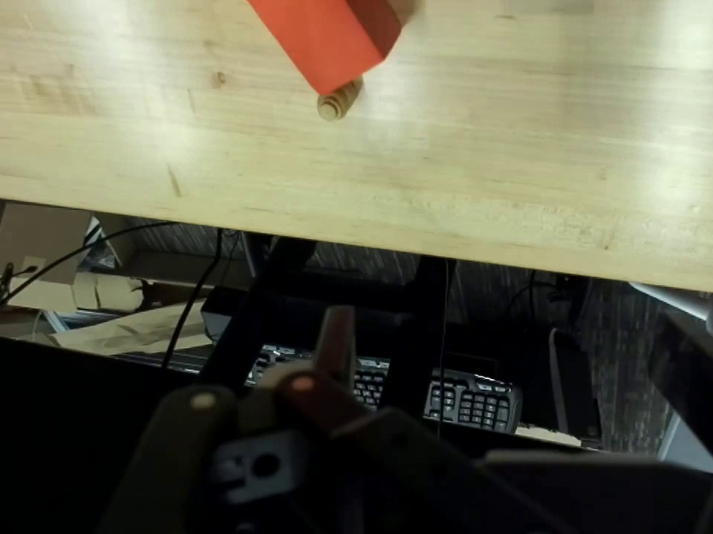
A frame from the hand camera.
1. Relative to the camera, is point (210, 162) farther off than the red block @ (329, 38)? (Y/N)
Y
2. At what distance from the camera does the keyboard @ (475, 400) appear in centimetres?
86.1 cm
3. Kindly provide the distance between the keyboard @ (475, 400) and the red block @ (329, 38). [centimetres]
73.6 cm
4. How far is point (10, 193) from point (560, 189) in centimetres?
39.0 cm
5. Depth reading at point (10, 193) in centimetres?
42.5 cm
6. Camera distance of point (163, 70) in centimetres?
30.7 cm
7. Say the depth of point (694, 140). [centimetres]
24.4 cm
